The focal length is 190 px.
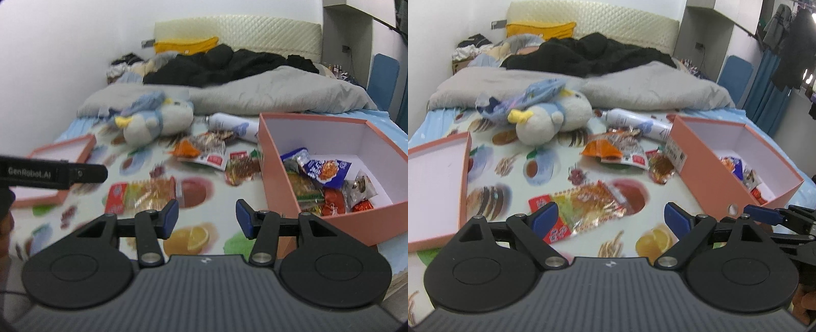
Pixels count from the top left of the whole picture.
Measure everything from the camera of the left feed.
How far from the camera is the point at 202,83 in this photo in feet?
2.45

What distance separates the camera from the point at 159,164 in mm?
477

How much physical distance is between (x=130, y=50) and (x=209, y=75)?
1.74 meters

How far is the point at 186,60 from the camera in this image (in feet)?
2.70

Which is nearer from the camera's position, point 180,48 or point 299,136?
point 299,136

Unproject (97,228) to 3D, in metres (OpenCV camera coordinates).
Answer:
(-0.052, 0.033, 0.074)

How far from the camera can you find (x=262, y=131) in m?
0.39

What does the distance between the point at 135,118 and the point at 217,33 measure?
164.1 centimetres

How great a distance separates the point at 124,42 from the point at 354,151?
2407mm

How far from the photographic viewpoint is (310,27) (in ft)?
4.69

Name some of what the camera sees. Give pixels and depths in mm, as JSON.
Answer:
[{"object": "white spray can", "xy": [233, 124], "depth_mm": 530}, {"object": "pink box", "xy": [285, 184], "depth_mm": 229}]

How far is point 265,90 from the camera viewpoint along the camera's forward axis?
69.5 centimetres

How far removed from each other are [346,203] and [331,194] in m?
0.04

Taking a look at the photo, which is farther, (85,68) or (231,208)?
(85,68)

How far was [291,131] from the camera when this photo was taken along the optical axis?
43.3cm

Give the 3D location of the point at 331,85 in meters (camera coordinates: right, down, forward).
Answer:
(0.540, -0.319, 0.646)

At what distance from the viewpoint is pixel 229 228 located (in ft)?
1.01

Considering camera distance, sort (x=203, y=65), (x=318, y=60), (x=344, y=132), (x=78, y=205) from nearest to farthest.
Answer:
(x=78, y=205)
(x=344, y=132)
(x=203, y=65)
(x=318, y=60)
